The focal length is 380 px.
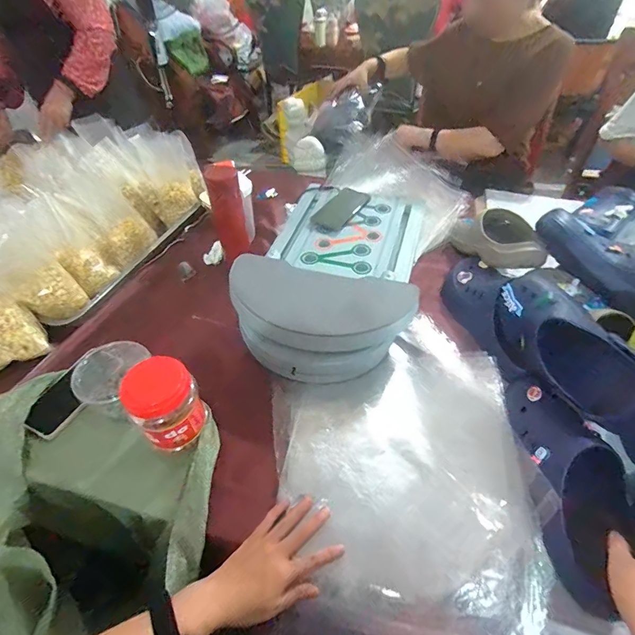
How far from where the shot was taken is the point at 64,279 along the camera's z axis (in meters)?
0.698

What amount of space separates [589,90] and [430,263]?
193.5 centimetres

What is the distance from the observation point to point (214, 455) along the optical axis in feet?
1.789

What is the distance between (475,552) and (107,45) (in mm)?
1473

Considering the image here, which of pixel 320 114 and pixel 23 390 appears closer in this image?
pixel 23 390

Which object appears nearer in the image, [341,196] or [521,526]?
[521,526]

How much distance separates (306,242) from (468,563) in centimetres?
60.0

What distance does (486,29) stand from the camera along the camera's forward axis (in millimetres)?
1014

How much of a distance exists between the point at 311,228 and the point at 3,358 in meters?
0.605

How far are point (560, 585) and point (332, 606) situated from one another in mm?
264

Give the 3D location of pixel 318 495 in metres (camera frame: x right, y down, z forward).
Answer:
(0.002, 0.238, 0.512)

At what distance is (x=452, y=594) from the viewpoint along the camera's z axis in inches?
16.88

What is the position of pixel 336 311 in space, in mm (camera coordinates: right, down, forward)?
(30, -10, 612)

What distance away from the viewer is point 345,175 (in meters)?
0.955

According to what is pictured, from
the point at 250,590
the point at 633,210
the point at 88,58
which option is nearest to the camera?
the point at 250,590

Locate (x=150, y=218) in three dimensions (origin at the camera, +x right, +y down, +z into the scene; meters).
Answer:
(-0.408, -0.243, 0.938)

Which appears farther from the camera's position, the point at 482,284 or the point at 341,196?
the point at 341,196

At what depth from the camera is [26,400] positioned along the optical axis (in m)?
0.588

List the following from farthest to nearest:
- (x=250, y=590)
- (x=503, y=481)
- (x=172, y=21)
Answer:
(x=172, y=21)
(x=503, y=481)
(x=250, y=590)

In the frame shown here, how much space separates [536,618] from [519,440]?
0.194 meters

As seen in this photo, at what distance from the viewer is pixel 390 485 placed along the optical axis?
1.709 ft

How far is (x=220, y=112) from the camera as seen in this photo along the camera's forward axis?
244.4 centimetres

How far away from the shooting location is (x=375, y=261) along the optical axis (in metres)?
0.759
